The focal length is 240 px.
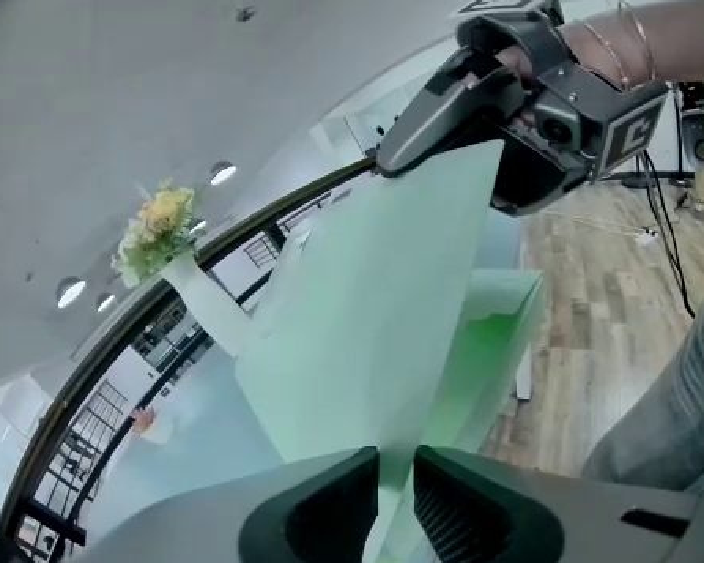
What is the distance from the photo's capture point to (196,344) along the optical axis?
774mm

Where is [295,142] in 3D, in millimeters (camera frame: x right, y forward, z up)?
(-1098, 4338, 2603)

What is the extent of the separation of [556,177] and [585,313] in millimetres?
1263

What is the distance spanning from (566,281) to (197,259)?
1.812 metres

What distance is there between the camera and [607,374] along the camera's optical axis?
0.559 metres

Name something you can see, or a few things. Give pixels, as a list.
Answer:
- lifted cover (363,317)

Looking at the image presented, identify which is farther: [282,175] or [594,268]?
[282,175]

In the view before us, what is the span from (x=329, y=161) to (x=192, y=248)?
15.396ft

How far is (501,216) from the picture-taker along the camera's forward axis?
0.418 metres

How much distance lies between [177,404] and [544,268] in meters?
1.897

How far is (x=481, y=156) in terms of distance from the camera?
0.102m

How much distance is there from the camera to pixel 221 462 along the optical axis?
0.228m

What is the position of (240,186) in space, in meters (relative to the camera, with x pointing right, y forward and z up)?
(-2.363, 4.925, 2.029)

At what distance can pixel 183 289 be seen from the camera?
447mm

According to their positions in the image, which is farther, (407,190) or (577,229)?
(577,229)

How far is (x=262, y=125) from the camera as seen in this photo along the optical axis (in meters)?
3.841

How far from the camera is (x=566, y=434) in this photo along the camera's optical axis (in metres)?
0.502

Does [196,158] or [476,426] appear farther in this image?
[196,158]
